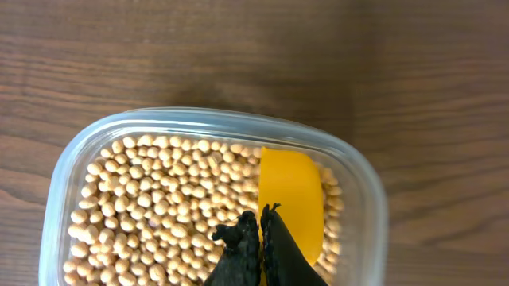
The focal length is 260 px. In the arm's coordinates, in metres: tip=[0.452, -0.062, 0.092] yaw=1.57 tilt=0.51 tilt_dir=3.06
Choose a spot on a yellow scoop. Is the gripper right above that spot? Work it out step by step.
Yellow scoop: pixel (290, 183)
Spot straight below the gripper: (248, 214)
Error right in the picture ≈ 0.018 m
Error up in the picture ≈ 0.018 m
Picture right, in the arm's axes = (cos(yaw), sin(yaw)) = (cos(1.57), sin(1.57)) = (0.001, 1.000)
Picture up, in the arm's axes = (-sin(yaw), cos(yaw)) = (-1.000, 0.001)
Move = error right · picture right + error up · picture up = 0.018 · (0.001, 1.000) + 0.018 · (-1.000, 0.001) = (-0.018, 0.018) m
New position = tip + move = (0.452, -0.062) + (-0.018, 0.018) = (0.434, -0.044) m
Distance to move = √((-0.018)² + 0.018²) = 0.025 m
Lined up (within 0.02 m)? 0.025 ≥ 0.02, so no
